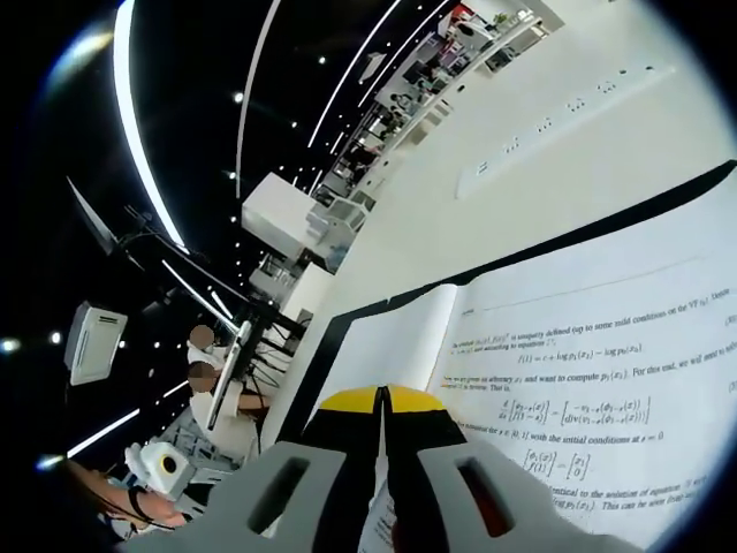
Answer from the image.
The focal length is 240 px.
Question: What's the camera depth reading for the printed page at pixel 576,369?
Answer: 5 cm

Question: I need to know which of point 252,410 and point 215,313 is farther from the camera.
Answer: Point 252,410

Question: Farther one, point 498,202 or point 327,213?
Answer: Point 327,213

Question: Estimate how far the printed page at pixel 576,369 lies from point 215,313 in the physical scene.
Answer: 55 cm

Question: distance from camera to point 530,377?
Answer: 6 cm

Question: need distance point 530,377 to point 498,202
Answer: 13 cm

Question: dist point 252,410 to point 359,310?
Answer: 144 cm

